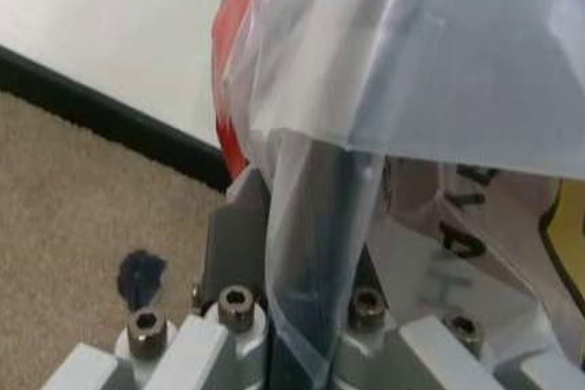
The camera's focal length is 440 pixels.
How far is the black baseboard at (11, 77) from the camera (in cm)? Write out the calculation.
Real size ≈ 4.5 cm
Opposite edges: (5, 91), (22, 56)
Apparent size = √((22 − 5)² + (91 − 56)²) = 39 px
Distance = focal length × real size / apparent size = 440 × 4.5 / 39 = 50.8 cm
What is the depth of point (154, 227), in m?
0.531
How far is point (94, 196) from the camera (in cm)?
52.0
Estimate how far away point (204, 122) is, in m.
0.535
